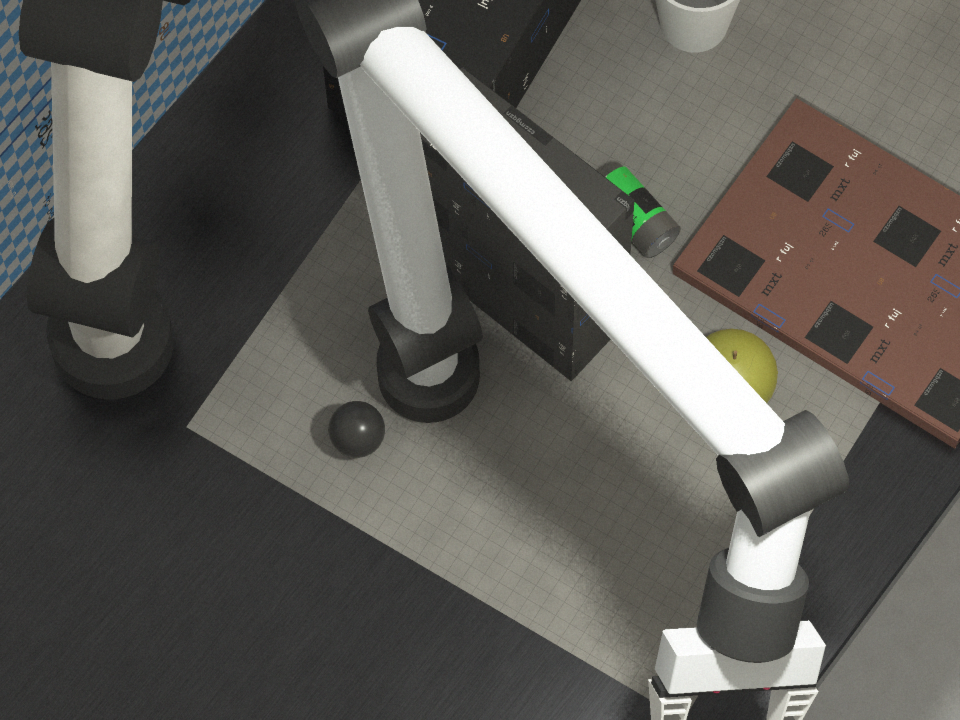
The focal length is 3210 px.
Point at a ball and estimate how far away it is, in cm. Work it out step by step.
Pixel: (356, 429)
Opposite edges: (328, 429), (384, 429)
Span in pixels = 384 − 328 = 56 px
Actual span ≈ 3.9 cm
Distance from the camera = focal length × actual span ÷ span in pixels = 3210 × 3.9 ÷ 56 = 223.6 cm
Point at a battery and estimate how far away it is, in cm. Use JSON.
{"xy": [647, 216], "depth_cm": 229.1}
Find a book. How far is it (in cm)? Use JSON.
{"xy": [843, 264], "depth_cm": 229.4}
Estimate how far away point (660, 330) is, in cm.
189.4
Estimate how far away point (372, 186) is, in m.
2.026
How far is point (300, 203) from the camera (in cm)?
233.5
